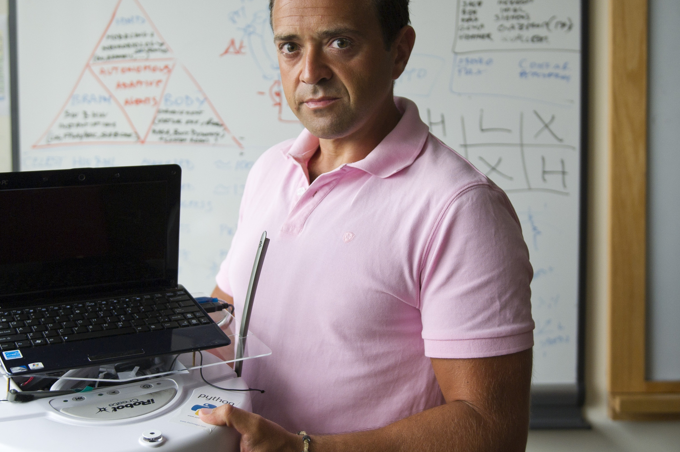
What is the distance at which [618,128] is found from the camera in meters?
1.69

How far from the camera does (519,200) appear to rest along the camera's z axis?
1744 mm

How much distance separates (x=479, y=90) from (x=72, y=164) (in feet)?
3.27

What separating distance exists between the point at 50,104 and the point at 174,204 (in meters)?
1.02

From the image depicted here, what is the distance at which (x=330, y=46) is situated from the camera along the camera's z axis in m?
0.89

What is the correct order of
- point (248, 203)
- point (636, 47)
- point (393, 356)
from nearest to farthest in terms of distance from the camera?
point (393, 356) → point (248, 203) → point (636, 47)

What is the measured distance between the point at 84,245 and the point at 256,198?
305 mm

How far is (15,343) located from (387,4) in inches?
23.1

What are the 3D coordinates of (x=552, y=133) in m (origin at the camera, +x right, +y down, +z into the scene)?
(0.51, -0.22, 1.72)

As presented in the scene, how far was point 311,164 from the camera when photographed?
3.38 feet

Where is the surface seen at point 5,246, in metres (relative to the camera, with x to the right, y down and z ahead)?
(-0.37, 0.02, 0.79)

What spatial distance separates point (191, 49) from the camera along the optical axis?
170 centimetres

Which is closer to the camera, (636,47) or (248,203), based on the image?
(248,203)

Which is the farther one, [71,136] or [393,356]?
[71,136]

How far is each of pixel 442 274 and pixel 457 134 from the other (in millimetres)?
968

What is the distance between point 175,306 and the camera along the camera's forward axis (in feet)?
2.71

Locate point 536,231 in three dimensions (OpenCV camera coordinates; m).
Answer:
(0.48, 0.01, 1.75)

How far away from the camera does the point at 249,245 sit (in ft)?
3.28

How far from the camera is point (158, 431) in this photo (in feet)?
2.13

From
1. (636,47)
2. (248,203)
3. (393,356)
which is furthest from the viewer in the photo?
(636,47)

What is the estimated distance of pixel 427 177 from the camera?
0.85 m

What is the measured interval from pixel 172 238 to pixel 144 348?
0.17m

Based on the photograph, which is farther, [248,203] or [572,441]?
[572,441]
